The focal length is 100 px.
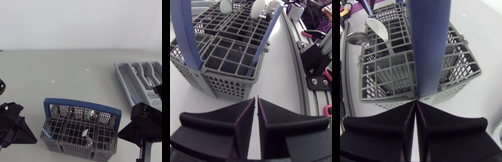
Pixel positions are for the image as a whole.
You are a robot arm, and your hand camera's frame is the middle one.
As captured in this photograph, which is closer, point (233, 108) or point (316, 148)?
point (316, 148)

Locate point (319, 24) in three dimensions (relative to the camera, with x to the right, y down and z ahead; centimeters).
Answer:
(102.6, -84.6, 111.7)

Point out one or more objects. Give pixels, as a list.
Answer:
- pale blue utensil [264, 38]

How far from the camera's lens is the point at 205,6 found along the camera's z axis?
36.7 cm

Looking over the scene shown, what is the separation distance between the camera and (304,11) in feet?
2.678

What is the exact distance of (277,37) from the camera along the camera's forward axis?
0.327 meters

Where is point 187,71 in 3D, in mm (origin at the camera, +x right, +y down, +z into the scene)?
(-99, -12, 135)

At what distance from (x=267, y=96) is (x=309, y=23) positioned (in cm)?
124.0

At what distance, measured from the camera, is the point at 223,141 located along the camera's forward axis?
0.036 m

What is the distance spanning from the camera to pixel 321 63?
193 millimetres

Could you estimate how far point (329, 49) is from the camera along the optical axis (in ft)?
0.548

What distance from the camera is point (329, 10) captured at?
88.0cm

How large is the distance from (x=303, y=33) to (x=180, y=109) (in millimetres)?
425

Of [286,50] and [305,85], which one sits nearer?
[305,85]

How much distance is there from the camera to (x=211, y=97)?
0.209 m

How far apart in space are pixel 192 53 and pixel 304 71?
0.757 feet

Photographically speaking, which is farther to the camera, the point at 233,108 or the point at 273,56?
the point at 273,56

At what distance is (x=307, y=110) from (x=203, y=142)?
0.215 metres
